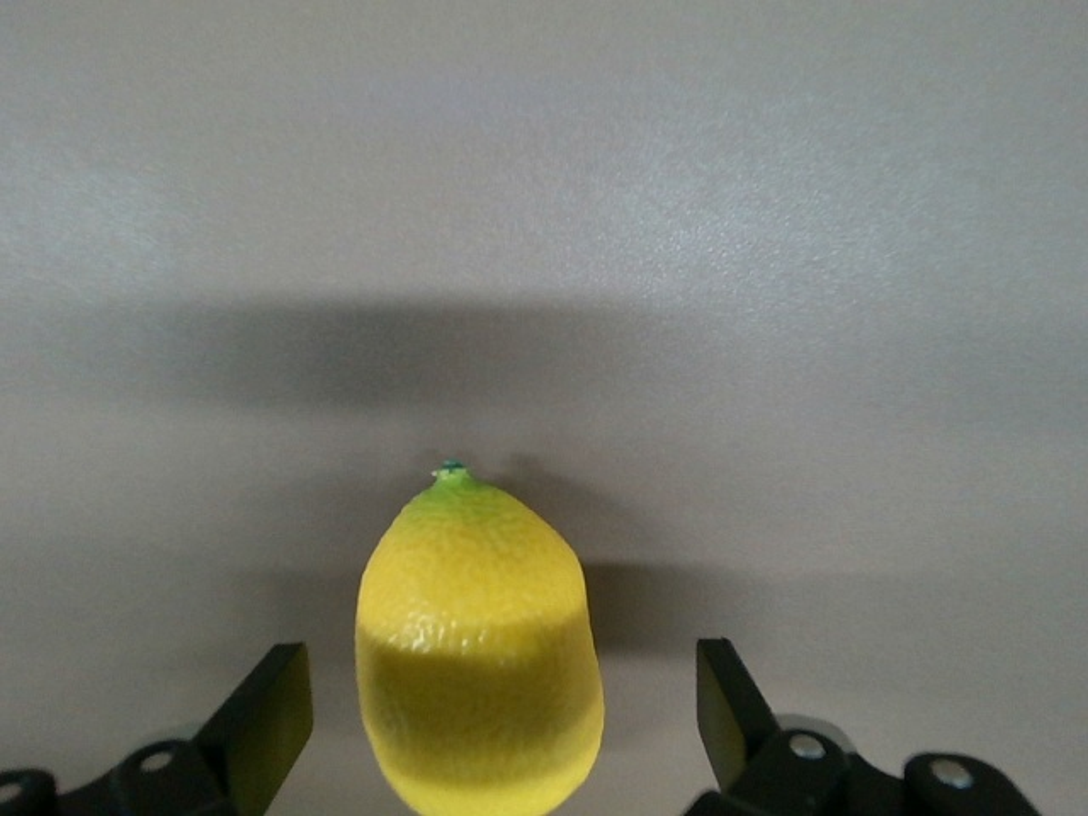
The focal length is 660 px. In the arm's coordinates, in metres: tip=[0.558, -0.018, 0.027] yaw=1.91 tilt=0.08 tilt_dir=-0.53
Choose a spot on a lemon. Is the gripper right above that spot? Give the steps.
Lemon: pixel (481, 697)
Where the gripper would land: (504, 650)
Offset right in the picture ≈ -0.003 m
Offset up in the picture ≈ 0.000 m
Picture right, in the arm's axes = (cos(yaw), sin(yaw)) = (cos(1.91), sin(1.91)) = (-0.333, 0.943)
Picture up, in the arm's axes = (-sin(yaw), cos(yaw)) = (-0.943, -0.333)
Move = offset right * picture right + offset up * picture up = -0.003 * (-0.333, 0.943) + 0.000 * (-0.943, -0.333) = (0.001, -0.003) m
Target = tip + move = (0.558, -0.018) + (0.001, -0.003) = (0.559, -0.021) m
Length of the move = sqrt(0.001^2 + (-0.003)^2) = 0.003 m
Lined up (within 0.02 m)? 0.003 < 0.02, so yes
